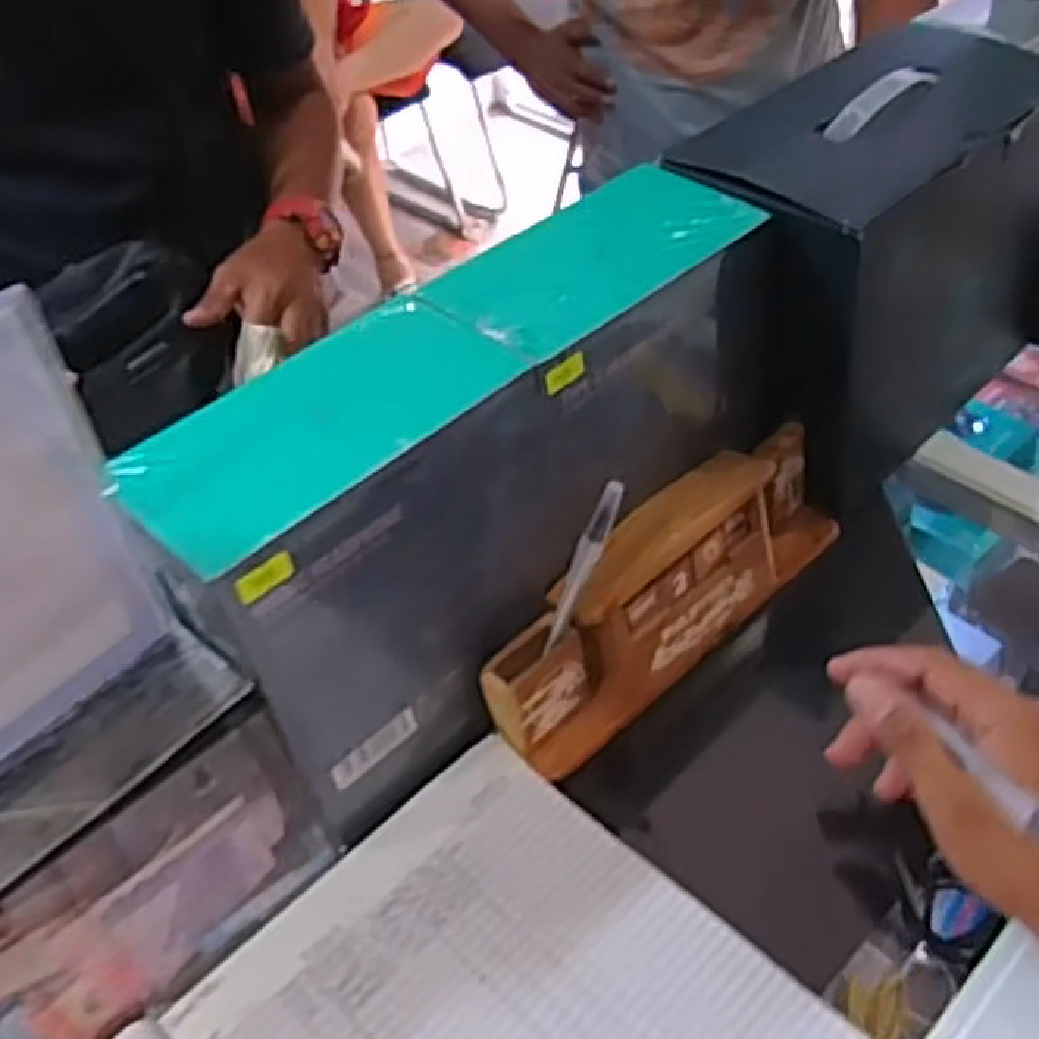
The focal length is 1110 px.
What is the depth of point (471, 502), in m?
0.50
